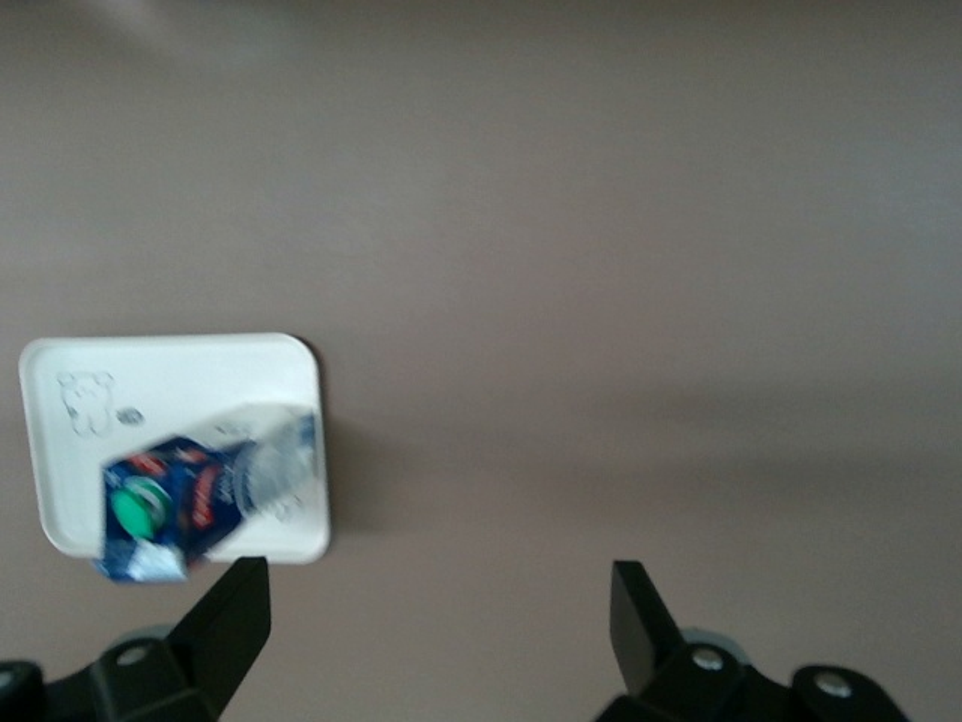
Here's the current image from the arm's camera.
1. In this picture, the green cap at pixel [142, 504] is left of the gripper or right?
Left.
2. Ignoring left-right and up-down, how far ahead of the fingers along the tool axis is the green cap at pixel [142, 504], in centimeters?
Around 19.7 centimeters.
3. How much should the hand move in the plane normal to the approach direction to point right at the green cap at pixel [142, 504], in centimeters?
Left: 20.3 centimeters, down: 5.2 centimeters.
